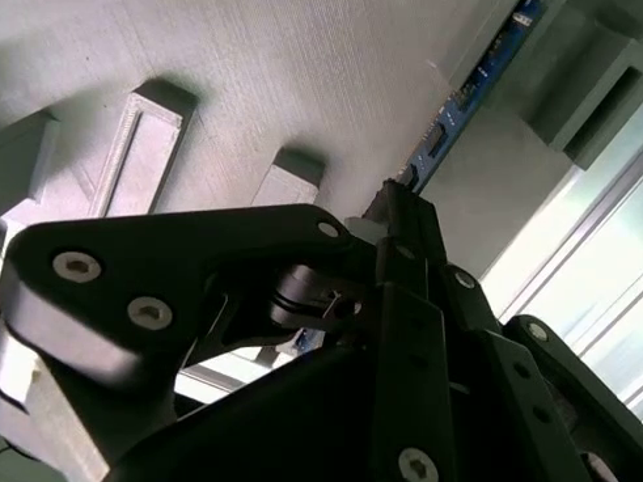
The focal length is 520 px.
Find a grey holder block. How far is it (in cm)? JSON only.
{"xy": [617, 71], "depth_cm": 13.9}
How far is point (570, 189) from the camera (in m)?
0.19
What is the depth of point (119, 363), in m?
0.07
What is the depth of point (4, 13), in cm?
15.5
